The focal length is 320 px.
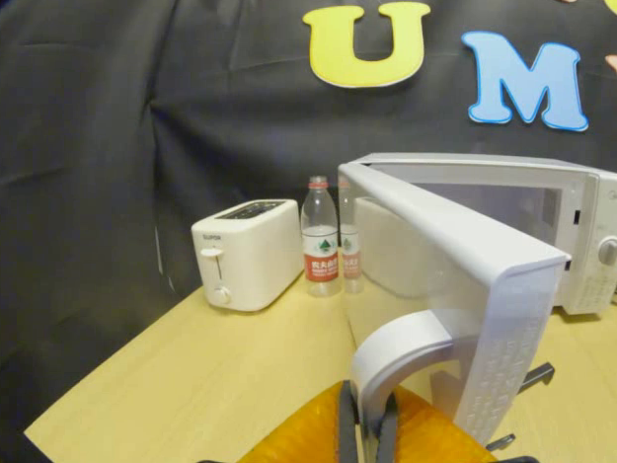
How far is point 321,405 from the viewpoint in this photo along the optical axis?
0.114m

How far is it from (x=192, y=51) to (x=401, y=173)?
0.838 m

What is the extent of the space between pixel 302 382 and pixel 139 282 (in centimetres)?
70.8

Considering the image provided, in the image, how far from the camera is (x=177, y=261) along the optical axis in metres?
0.989

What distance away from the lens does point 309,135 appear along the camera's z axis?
0.783m

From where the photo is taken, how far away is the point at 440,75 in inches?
26.15

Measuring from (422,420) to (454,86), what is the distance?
82.6 centimetres

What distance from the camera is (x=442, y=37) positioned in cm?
63.1

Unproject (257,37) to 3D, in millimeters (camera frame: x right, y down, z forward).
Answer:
(-177, -632, 741)

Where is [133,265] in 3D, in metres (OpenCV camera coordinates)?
(-0.527, 0.104, 0.835)

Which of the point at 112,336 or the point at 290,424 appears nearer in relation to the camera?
the point at 290,424

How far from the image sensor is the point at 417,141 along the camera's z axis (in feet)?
2.388

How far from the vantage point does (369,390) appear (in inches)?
4.12

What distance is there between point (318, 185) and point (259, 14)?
2.264ft

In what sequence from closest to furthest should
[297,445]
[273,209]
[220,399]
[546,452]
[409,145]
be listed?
[297,445]
[546,452]
[220,399]
[273,209]
[409,145]

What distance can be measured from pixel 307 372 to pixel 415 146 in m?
0.636

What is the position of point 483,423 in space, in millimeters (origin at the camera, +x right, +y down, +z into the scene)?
(74, 99, 101)

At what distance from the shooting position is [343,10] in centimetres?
67.7

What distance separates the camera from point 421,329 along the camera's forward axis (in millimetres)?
113

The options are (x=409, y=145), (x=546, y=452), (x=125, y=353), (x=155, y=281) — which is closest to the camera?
(x=546, y=452)

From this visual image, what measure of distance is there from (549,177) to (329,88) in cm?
59.1

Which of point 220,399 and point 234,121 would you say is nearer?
point 220,399

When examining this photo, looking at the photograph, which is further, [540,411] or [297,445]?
[540,411]
